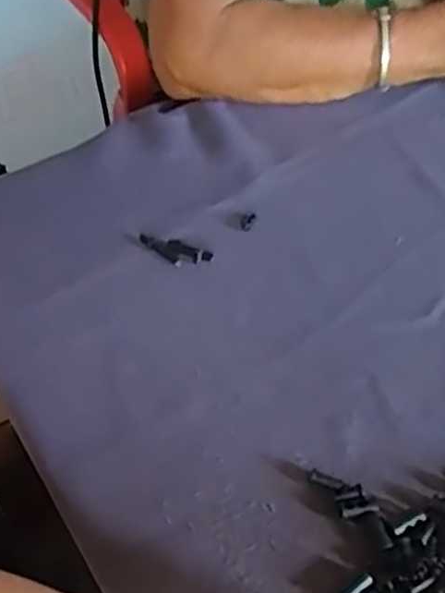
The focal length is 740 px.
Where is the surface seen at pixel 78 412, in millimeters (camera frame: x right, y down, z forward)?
(-78, 63, 391)

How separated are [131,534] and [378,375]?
16.3 centimetres

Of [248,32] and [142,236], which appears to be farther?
[248,32]

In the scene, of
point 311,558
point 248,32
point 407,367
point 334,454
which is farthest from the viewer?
point 248,32

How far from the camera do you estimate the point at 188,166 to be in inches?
21.60

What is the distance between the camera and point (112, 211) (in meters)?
0.52

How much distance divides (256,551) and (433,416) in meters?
0.12

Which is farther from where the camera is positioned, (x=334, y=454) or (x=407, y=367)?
(x=407, y=367)

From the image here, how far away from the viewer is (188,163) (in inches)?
21.73

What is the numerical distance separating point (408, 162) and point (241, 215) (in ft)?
0.44

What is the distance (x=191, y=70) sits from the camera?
582mm

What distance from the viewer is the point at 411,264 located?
47.6 cm

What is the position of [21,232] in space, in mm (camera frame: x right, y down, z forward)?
(-137, -43, 495)

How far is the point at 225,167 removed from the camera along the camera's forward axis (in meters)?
0.55

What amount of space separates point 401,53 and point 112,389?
348mm

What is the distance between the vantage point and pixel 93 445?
0.38m

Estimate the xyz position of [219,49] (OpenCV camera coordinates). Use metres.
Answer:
(-0.003, -0.188, 0.570)

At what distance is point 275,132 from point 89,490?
32.1 centimetres

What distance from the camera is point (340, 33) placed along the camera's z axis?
22.24 inches

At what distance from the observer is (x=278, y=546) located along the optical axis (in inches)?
13.79

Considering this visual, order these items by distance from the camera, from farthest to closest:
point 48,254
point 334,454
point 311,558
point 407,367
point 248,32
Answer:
point 248,32 → point 48,254 → point 407,367 → point 334,454 → point 311,558

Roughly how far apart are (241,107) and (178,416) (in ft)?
0.97

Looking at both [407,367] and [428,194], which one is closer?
[407,367]
